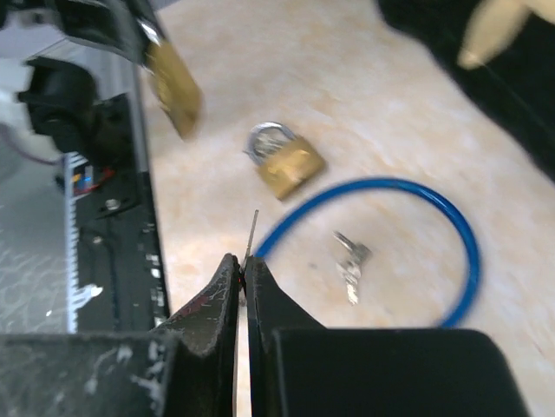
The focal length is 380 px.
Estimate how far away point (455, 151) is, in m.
0.384
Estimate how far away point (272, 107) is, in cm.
47.9
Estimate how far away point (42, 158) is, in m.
0.578
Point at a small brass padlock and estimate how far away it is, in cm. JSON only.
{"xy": [289, 161], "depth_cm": 42.0}
